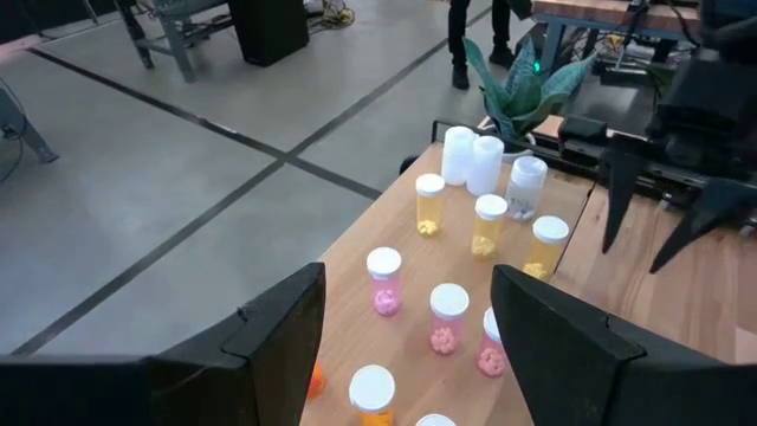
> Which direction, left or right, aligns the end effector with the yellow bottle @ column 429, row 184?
right
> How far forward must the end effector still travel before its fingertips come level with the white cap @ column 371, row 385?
8 centimeters
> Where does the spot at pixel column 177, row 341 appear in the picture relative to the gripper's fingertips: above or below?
below
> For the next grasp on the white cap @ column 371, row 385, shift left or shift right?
left
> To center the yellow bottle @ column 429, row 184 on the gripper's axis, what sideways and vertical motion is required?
3 centimeters to the right, 4 centimeters down
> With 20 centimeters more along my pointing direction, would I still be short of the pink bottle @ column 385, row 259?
no
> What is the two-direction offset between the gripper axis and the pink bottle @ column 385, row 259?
1 centimeter to the left, 8 centimeters down
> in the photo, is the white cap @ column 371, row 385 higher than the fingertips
no
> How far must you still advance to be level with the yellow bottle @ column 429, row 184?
25 centimeters
